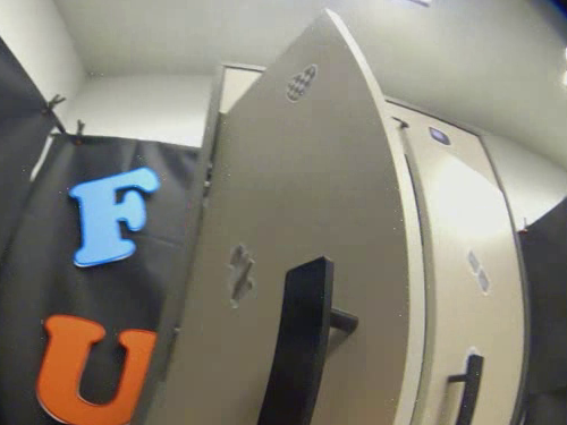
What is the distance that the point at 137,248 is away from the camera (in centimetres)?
88.2

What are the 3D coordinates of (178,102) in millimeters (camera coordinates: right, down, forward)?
(-571, -775, 2086)

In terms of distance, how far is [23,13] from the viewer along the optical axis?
125.2 centimetres

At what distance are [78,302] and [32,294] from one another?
133 mm

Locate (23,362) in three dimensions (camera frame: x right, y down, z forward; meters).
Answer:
(-0.602, 0.410, 0.630)

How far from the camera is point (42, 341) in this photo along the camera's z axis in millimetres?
673

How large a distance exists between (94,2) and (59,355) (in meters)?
2.121

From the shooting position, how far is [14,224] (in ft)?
2.701

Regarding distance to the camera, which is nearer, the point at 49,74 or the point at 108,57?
the point at 49,74

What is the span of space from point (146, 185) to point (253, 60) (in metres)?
1.628

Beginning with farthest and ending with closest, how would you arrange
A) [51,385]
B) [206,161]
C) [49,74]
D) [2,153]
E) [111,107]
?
[111,107]
[49,74]
[2,153]
[51,385]
[206,161]

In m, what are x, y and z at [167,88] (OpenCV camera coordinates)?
(-0.652, -0.918, 2.147)

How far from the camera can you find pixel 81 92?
80.01 inches

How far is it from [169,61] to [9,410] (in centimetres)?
237.0

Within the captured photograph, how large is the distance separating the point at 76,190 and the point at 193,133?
112.5 cm

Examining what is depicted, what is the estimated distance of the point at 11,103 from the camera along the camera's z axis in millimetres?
799

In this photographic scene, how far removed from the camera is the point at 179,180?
1062mm

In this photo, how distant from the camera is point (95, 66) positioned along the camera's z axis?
7.025 ft

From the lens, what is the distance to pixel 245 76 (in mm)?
622

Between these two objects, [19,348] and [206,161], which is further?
[19,348]

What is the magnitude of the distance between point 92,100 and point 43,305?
1792 millimetres

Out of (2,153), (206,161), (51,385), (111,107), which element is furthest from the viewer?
(111,107)

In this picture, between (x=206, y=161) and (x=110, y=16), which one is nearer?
(x=206, y=161)
